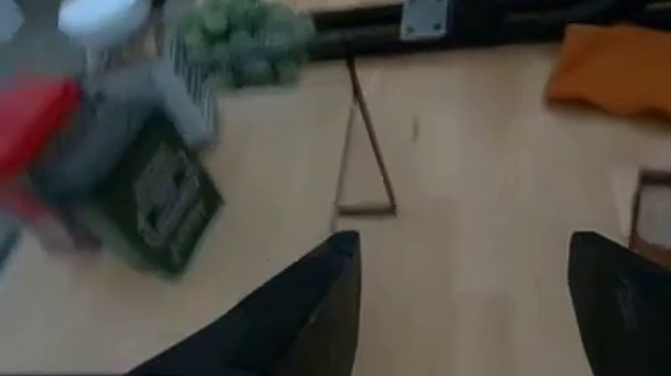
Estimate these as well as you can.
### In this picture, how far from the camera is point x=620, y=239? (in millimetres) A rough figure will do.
roughly 415 mm

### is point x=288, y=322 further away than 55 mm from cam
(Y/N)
Y

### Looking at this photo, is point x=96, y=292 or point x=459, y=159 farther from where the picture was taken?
point x=459, y=159

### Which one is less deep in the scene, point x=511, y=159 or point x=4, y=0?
point x=511, y=159

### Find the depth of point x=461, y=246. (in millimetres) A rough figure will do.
roughly 452 mm

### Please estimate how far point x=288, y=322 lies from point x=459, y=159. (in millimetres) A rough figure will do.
roughly 453 mm

